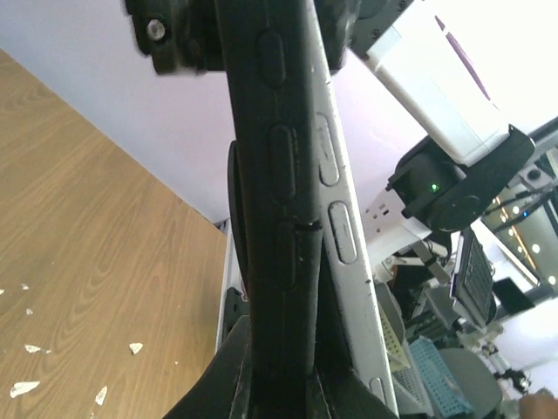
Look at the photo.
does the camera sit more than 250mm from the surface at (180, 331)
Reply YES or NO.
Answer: YES
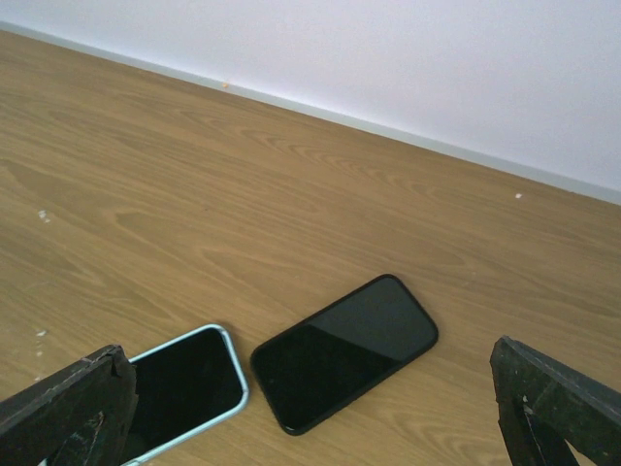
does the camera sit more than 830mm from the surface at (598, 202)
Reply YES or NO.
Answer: NO
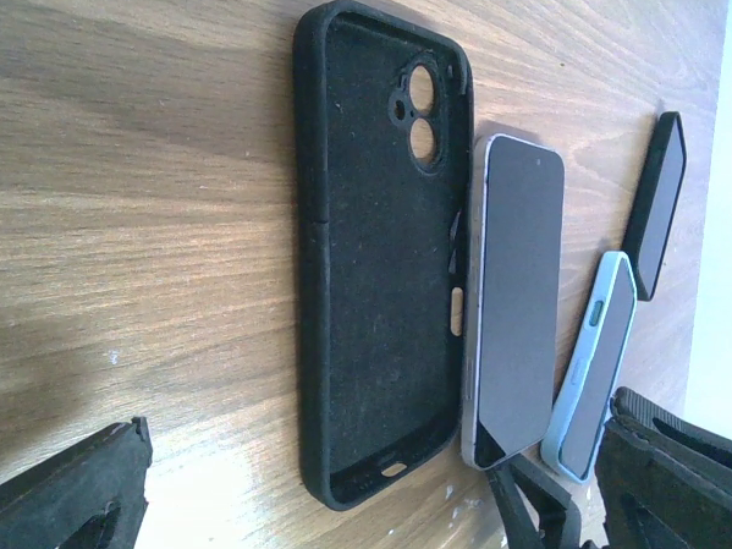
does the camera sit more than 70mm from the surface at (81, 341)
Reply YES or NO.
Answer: YES
